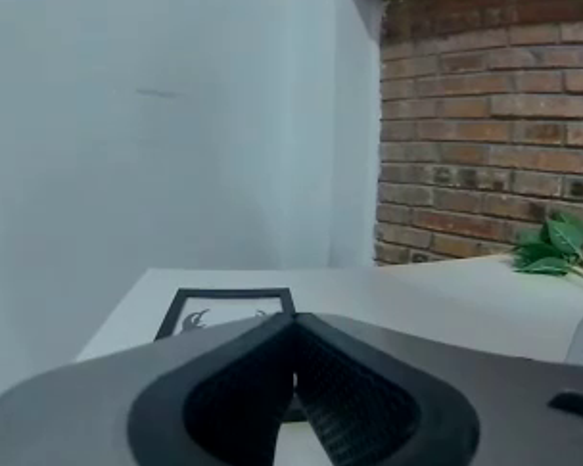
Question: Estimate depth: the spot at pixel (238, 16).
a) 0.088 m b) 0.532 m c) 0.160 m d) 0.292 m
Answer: b)

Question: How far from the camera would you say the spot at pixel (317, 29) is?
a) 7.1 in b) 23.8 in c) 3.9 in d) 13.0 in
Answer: b)

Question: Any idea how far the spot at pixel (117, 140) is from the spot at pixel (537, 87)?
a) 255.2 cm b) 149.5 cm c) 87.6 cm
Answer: c)

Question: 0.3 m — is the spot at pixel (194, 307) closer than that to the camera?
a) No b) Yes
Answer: a)

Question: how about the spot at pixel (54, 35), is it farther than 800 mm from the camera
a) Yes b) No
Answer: b)

